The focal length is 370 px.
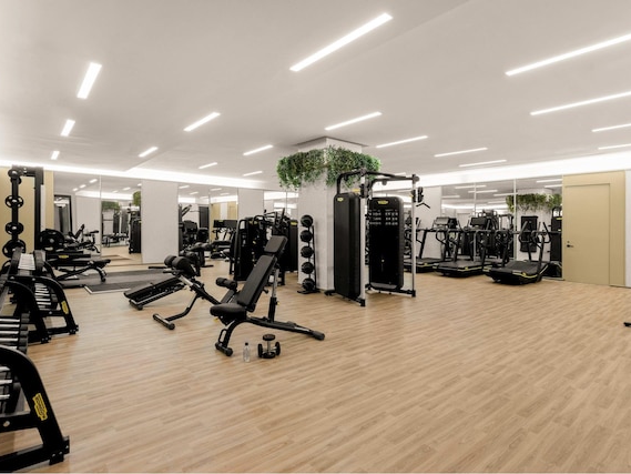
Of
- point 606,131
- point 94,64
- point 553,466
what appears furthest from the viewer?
point 606,131

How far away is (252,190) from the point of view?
13886 mm

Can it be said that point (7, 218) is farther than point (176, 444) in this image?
Yes

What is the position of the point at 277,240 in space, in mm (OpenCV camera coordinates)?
(-401, 36, 3987)

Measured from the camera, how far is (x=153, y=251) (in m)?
11.6

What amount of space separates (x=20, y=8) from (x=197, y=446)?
3.38 meters

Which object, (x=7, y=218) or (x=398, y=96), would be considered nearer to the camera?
(x=398, y=96)

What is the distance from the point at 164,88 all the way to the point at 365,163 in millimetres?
3882

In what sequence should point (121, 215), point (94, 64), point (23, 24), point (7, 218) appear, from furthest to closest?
point (121, 215), point (7, 218), point (94, 64), point (23, 24)

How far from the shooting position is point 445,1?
2.57 metres

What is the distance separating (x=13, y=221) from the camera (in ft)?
20.6

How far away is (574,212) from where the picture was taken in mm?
8327

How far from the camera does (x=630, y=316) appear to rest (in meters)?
4.96

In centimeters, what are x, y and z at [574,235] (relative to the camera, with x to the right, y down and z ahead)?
(591, -2, 833)

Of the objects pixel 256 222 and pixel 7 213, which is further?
pixel 7 213

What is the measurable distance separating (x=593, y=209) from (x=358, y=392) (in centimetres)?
808

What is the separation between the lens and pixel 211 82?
4.28 m

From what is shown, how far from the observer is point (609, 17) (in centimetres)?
290

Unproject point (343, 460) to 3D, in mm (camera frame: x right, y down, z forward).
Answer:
(144, 1149, 1912)

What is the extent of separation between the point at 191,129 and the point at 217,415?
5.31 meters

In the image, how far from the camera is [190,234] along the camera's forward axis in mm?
12561

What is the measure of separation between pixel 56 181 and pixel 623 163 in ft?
49.2

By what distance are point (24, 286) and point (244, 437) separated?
108 inches
